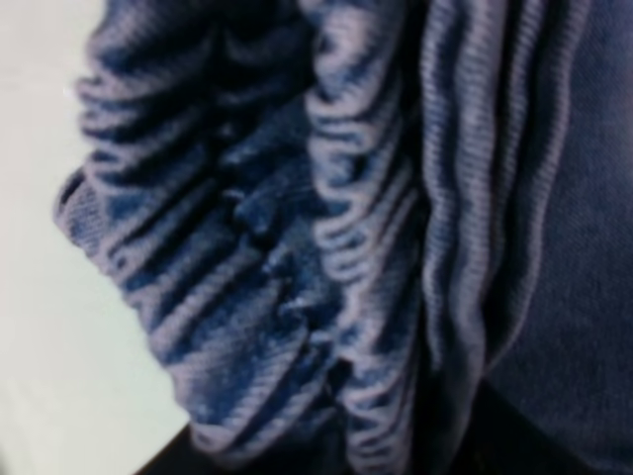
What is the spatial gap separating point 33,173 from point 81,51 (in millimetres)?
44

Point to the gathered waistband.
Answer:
(287, 247)

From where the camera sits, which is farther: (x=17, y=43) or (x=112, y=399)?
(x=112, y=399)

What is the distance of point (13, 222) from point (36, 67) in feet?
0.175

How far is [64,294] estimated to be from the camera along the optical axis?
21.6 centimetres

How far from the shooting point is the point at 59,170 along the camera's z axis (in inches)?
8.05

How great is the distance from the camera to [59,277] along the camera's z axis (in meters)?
0.215

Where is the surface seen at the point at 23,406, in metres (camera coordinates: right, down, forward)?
(-0.111, 0.064, 0.229)

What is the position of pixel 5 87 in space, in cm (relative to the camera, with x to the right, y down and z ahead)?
(-10.2, -4.9, 19.8)

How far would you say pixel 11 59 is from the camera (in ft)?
0.642

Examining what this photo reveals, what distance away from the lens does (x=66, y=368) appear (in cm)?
22.4

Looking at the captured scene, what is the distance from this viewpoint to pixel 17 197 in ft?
0.681

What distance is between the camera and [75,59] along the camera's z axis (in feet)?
0.639

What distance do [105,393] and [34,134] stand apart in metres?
0.097

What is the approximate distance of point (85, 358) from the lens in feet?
0.730

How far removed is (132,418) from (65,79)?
0.124 meters
